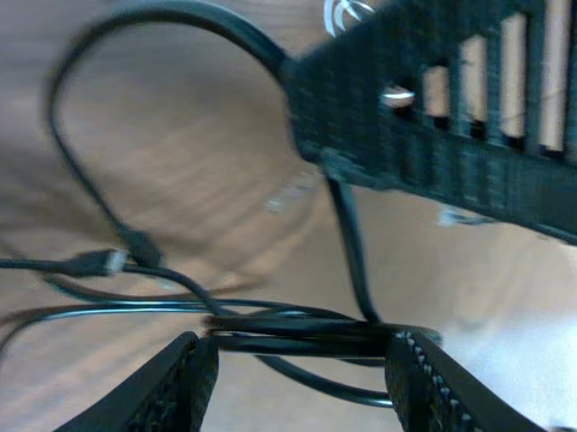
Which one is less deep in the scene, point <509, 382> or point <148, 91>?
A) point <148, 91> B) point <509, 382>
A
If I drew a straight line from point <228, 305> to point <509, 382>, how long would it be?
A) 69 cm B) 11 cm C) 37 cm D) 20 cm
C
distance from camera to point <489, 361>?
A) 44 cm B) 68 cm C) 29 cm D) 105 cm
A
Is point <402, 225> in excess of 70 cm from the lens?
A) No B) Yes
A
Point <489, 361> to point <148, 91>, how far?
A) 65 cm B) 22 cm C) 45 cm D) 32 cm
C
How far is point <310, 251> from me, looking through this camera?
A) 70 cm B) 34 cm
B
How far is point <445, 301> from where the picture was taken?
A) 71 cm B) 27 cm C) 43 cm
C
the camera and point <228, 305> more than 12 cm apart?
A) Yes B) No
A
